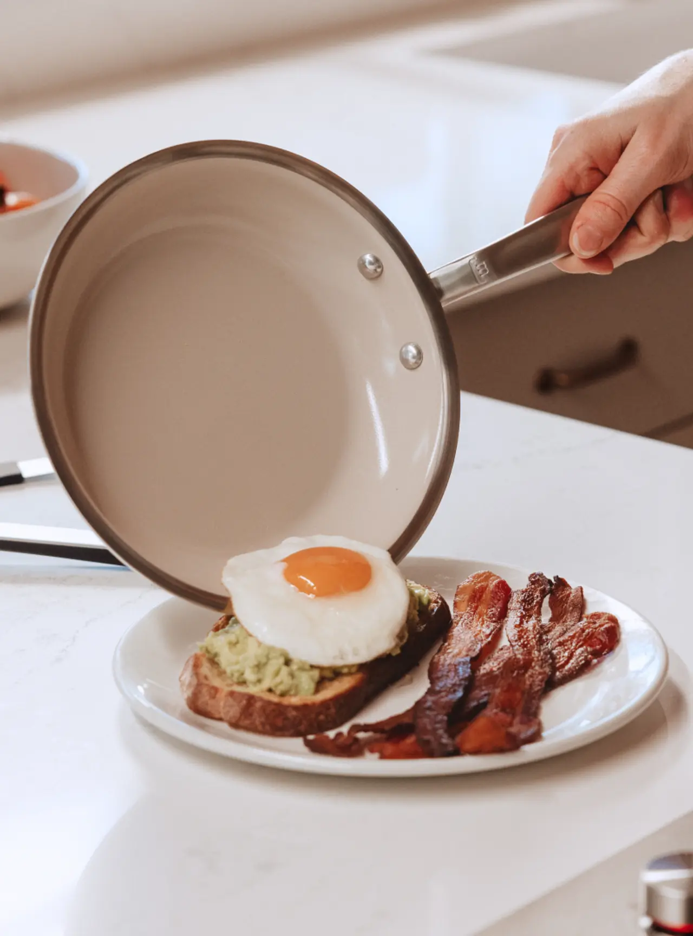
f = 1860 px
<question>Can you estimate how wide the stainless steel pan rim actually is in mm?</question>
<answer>220 mm.</answer>
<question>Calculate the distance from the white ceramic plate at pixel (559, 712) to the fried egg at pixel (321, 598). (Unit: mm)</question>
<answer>128 mm.</answer>
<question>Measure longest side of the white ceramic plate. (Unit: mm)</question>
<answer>257 mm.</answer>
